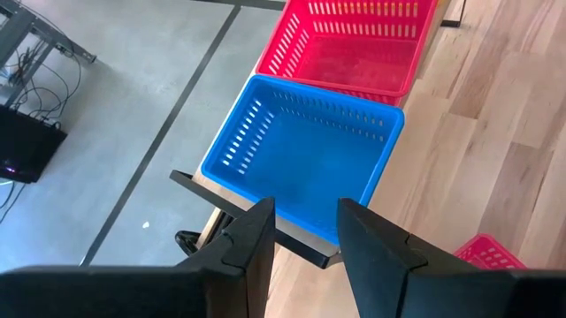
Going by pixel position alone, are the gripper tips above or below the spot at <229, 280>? In the shot, the gripper tips are above the spot at <229, 280>.
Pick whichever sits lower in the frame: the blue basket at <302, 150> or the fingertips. The fingertips are lower in the frame.
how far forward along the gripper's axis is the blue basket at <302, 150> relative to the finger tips The blue basket at <302, 150> is 204 millimetres ahead.
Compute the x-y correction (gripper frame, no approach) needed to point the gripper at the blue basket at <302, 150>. Go 8 millimetres to the right and 41 millimetres down.
